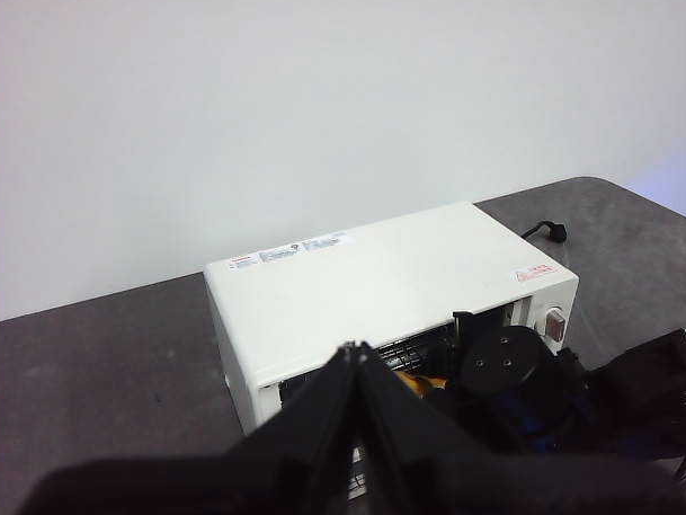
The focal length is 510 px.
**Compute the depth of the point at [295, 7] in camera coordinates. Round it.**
Approximately 0.78 meters.

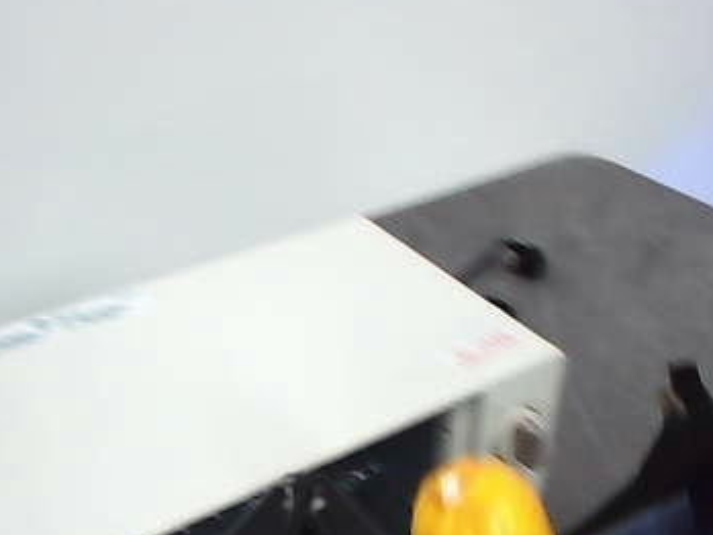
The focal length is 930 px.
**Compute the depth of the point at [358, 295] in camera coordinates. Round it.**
Approximately 0.60 meters.

